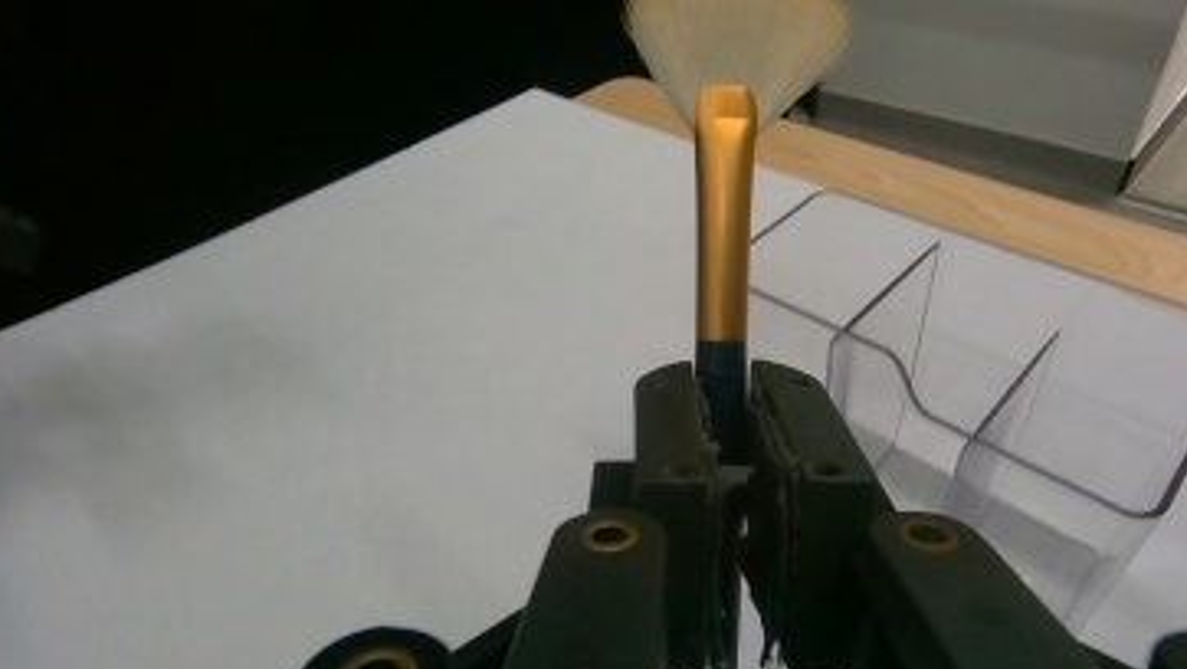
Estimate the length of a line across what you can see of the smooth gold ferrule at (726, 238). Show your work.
Actual span: about 3.2 cm
Endpoints: (726, 86), (726, 339)
Apparent span = 339 - 86 = 253 px
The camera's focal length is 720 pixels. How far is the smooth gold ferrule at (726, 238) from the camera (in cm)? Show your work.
Depth = focal length * actual span / apparent span = 720 * 3.2 / 253 = 9.1 cm
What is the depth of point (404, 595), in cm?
26.2
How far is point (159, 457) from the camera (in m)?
0.324
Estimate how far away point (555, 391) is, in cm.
32.9
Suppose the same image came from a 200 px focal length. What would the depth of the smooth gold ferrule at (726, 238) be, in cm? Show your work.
Depth = focal length * actual span / apparent span = 200 * 3.2 / 253 = 2.5 cm
